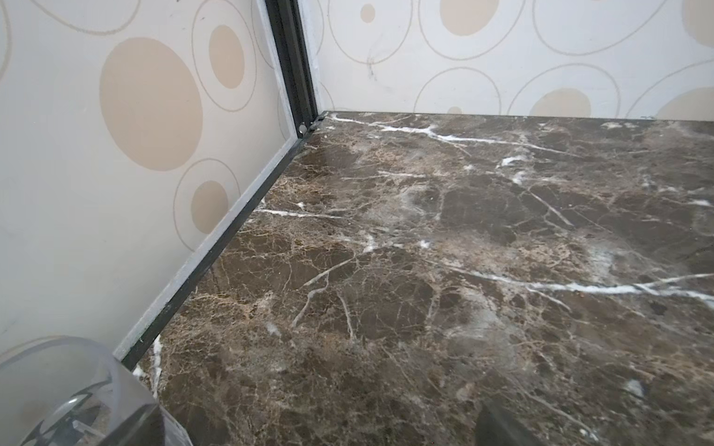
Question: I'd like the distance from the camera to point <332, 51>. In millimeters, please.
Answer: 439 millimeters.

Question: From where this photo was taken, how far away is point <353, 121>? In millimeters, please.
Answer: 417 millimeters.

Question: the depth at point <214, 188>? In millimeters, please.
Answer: 353 millimeters.

